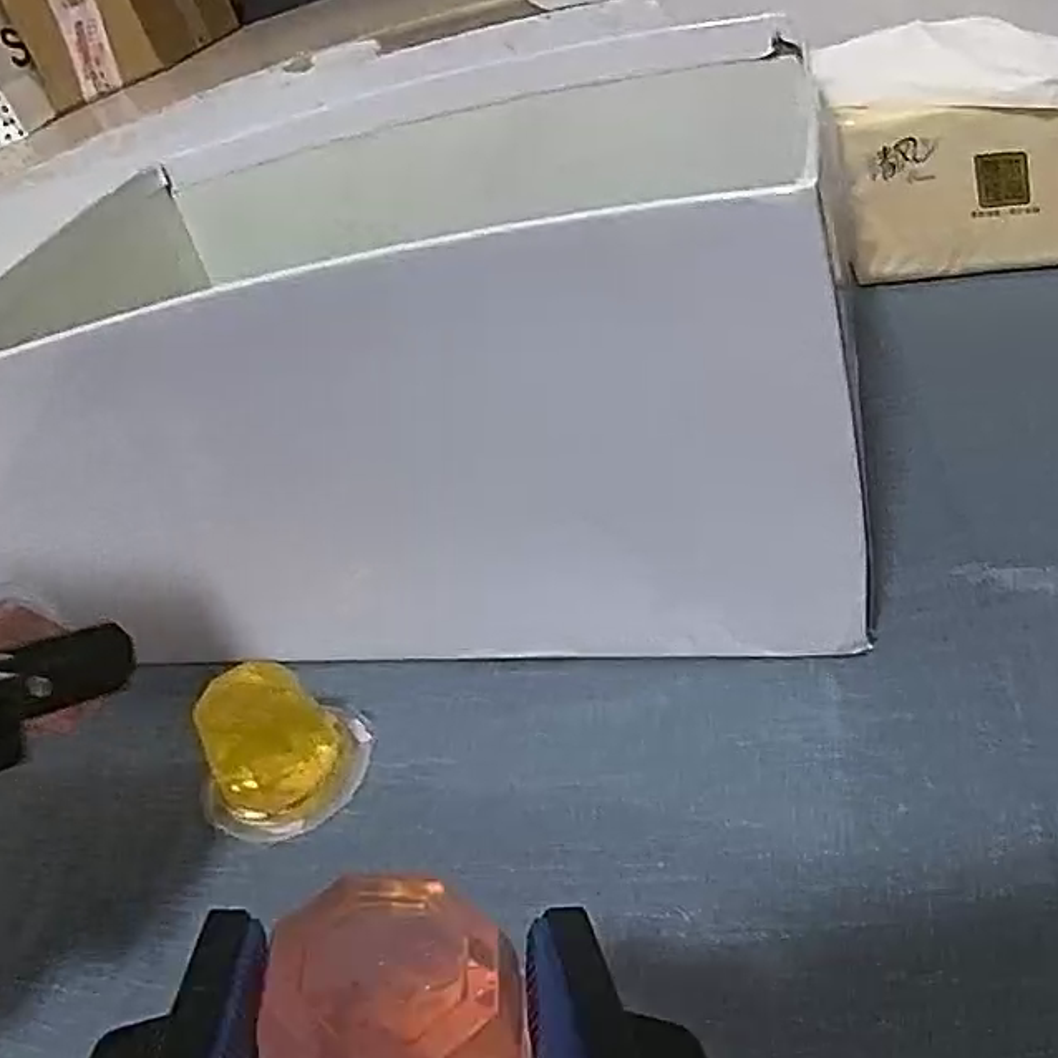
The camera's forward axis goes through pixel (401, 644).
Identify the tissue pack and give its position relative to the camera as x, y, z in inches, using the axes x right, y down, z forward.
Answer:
(9.1, -7.7, 12.1)
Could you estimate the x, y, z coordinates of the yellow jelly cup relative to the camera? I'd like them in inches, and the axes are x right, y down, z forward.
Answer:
(-1.1, 0.9, 10.3)
